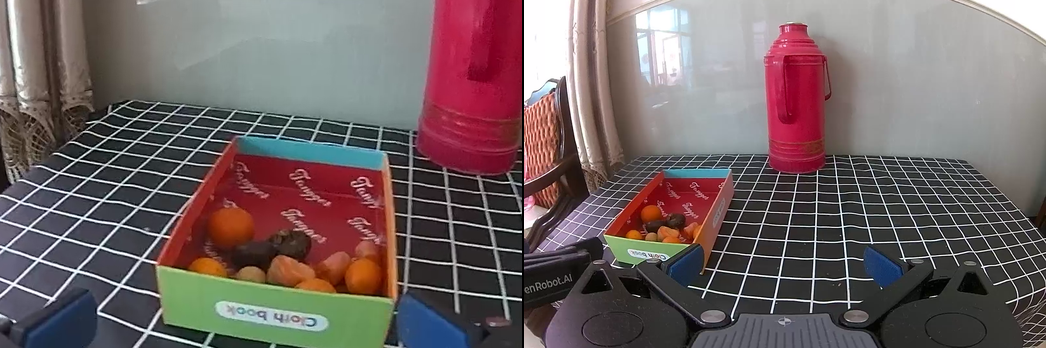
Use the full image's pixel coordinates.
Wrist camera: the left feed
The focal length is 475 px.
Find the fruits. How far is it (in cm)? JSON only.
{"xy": [281, 259], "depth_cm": 36.3}
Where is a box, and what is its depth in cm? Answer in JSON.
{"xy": [274, 320], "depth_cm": 31.4}
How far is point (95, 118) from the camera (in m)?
0.773
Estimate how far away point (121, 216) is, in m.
0.474
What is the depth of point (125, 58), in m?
0.812
